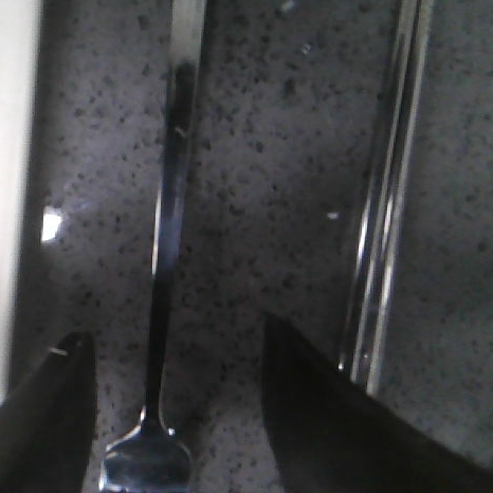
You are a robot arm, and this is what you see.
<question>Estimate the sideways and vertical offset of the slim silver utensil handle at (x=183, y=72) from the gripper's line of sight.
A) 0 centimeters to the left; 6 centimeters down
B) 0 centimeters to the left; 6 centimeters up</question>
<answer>B)</answer>
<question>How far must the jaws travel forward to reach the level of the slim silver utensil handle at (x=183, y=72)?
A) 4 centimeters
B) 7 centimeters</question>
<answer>A)</answer>
